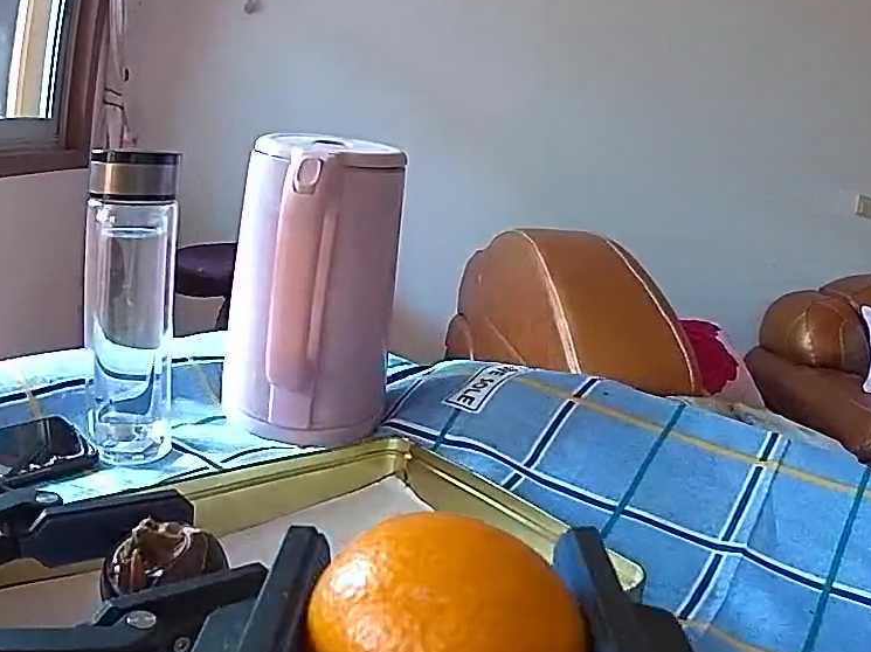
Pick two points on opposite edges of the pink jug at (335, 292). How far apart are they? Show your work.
Real size ≈ 12.5 cm
Endpoints: (234, 282), (393, 298)
Apparent size = √((393 − 234)² + (298 − 282)²) = 160 px
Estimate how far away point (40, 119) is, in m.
1.891
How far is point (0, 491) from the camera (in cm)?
19.9
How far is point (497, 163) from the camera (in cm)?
252.6
